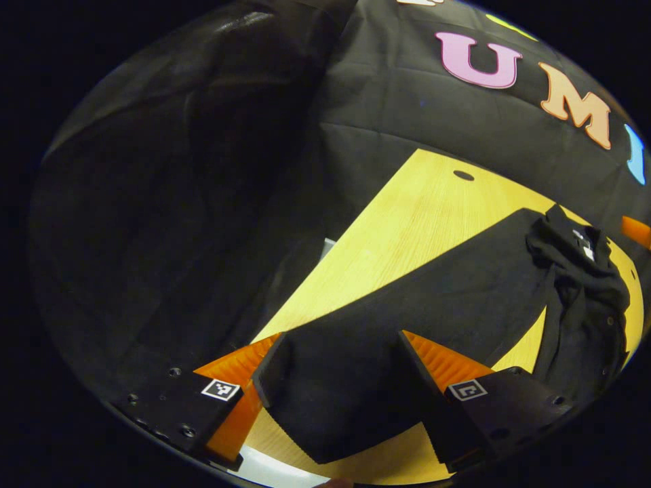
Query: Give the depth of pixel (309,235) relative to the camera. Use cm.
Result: Pixel (309,235) sits about 84.5 cm away.
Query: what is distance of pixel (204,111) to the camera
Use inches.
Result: It's roughly 10.2 in from the lens.
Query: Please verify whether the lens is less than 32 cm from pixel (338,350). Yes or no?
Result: Yes.
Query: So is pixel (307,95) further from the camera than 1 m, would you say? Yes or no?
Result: No.
